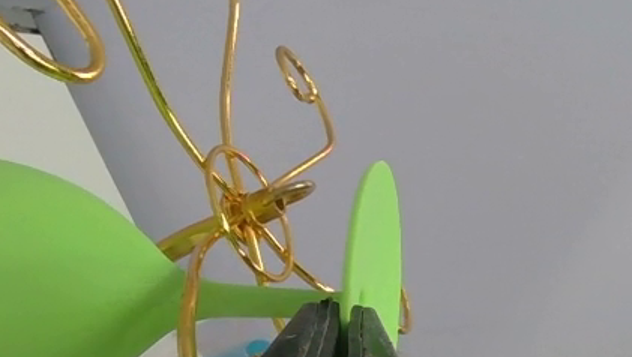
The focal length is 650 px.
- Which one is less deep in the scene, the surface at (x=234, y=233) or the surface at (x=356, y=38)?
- the surface at (x=234, y=233)
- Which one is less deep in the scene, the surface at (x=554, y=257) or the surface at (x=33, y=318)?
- the surface at (x=33, y=318)
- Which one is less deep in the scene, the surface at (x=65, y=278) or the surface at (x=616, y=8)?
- the surface at (x=65, y=278)
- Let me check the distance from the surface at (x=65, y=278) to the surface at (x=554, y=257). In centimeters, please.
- 68.3 cm
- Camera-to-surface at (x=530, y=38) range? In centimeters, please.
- 69.8 cm
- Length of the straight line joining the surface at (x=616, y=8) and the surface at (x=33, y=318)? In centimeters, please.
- 69.2 cm
